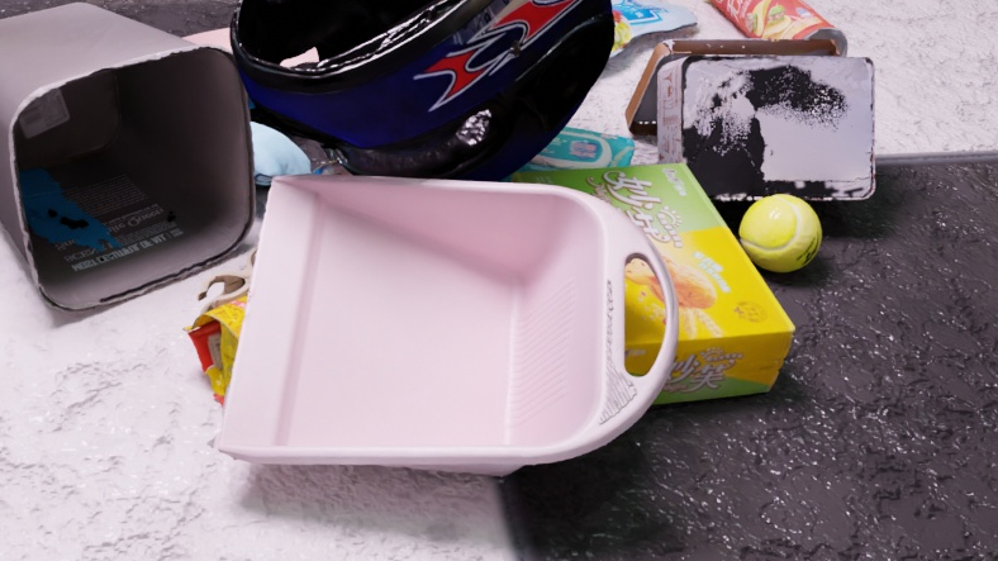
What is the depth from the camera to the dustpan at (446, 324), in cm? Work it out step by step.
Opposite edges: (244, 315), (678, 336)
Physical span across the view ≈ 29.0 cm
Span in the image = √((678 − 244)² + (336 − 315)²) = 435 px
Focal length ≈ 1160 px
Distance = focal length × physical span / span in the image = 1160 × 29.0 / 435 = 77.3 cm
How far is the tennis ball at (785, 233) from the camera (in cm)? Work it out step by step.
Opposite edges: (737, 233), (822, 233)
Physical span across the view ≈ 7.2 cm
Span in the image = 822 − 737 = 85 px
Distance = focal length × physical span / span in the image = 1160 × 7.2 / 85 = 98.3 cm
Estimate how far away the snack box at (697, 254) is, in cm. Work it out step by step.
Opposite edges: (512, 178), (773, 384)
Physical span across the view ≈ 26.0 cm
Span in the image = √((773 − 512)² + (384 − 178)²) = 333 px
Distance = focal length × physical span / span in the image = 1160 × 26.0 / 333 = 90.6 cm
